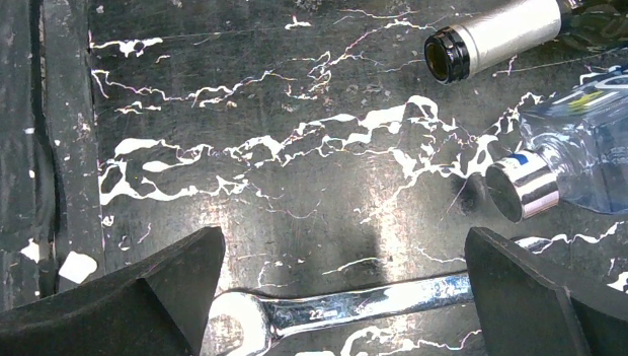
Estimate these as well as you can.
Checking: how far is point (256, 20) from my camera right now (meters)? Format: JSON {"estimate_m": 0.289}
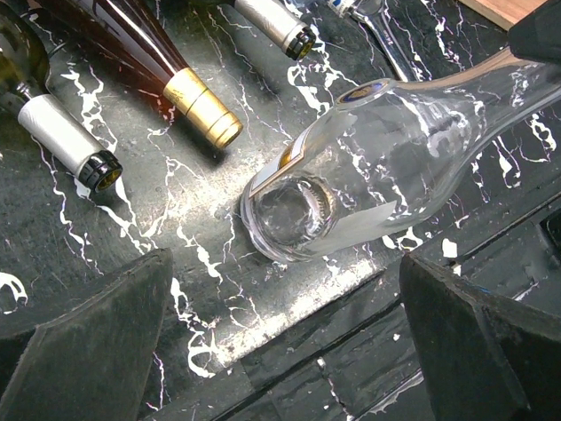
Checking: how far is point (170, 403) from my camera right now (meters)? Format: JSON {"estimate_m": 0.300}
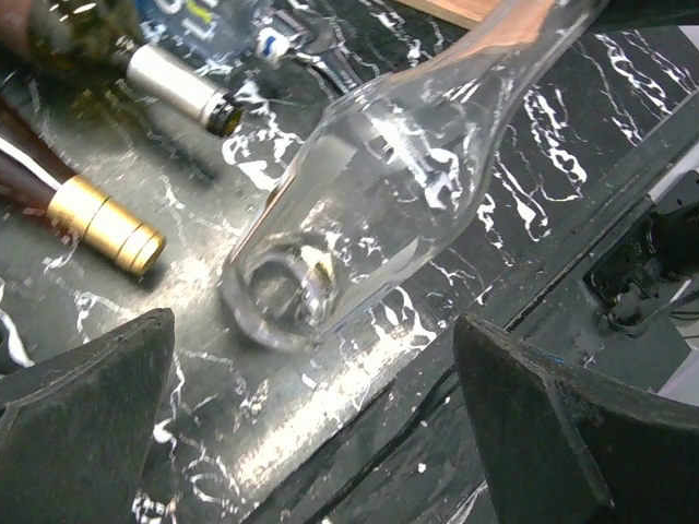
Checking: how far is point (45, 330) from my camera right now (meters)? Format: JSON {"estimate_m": 0.281}
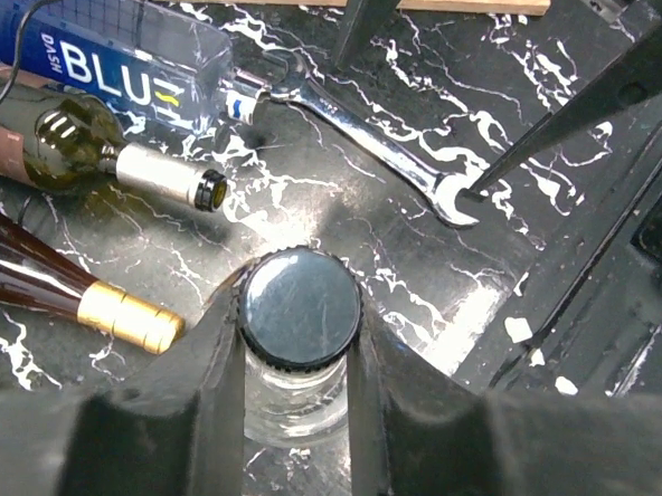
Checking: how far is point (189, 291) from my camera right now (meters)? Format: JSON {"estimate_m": 0.356}
